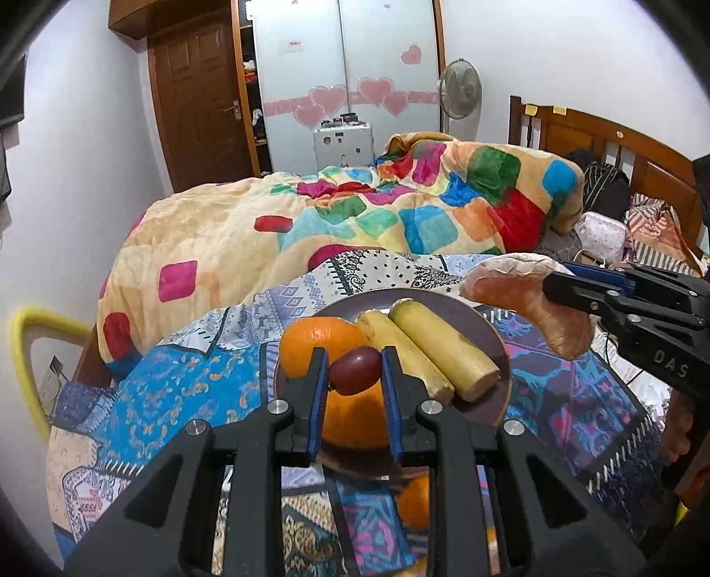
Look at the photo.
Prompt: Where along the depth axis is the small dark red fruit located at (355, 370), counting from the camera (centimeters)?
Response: 11 centimeters

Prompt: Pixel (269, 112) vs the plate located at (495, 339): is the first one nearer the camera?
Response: No

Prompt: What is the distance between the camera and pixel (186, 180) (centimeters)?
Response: 208 centimeters

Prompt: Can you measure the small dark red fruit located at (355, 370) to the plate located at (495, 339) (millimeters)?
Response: 159 millimeters

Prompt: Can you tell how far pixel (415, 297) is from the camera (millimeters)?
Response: 280 millimeters

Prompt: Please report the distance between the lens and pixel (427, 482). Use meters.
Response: 0.12 meters

